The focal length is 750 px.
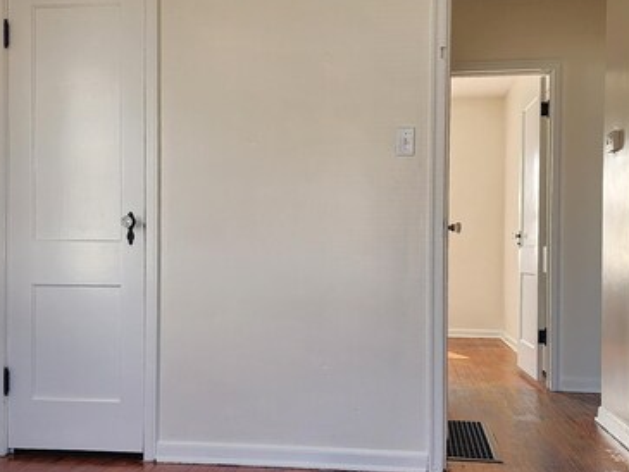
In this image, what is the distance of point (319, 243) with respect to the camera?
297cm

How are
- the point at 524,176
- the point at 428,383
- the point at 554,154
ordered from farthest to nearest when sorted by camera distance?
the point at 524,176
the point at 554,154
the point at 428,383

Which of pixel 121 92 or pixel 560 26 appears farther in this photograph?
pixel 560 26

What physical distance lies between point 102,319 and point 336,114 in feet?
4.15

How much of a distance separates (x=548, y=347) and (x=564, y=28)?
203 centimetres

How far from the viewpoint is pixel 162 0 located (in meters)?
3.08

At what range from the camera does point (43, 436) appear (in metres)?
3.08

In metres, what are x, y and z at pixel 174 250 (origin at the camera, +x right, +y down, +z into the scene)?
(-0.57, 0.06, 3.03)

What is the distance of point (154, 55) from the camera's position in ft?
10.0

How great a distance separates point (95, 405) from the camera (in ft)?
10.0

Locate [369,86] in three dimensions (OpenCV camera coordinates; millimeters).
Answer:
(211, -572, 2955)

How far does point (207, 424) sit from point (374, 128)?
1.35 m

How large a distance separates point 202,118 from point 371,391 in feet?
4.19

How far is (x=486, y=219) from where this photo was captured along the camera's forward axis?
26.2ft

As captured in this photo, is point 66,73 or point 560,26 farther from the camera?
point 560,26

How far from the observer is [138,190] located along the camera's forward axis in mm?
3053

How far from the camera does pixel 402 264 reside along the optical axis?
2.92m

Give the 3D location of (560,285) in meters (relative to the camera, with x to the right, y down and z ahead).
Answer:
(1.56, 0.31, 4.81)

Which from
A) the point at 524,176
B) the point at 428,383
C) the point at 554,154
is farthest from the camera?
the point at 524,176

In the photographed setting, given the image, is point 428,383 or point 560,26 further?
point 560,26

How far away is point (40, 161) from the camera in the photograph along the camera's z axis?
3114mm

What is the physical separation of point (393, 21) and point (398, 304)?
1.08m

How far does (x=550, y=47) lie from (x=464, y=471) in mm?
3061
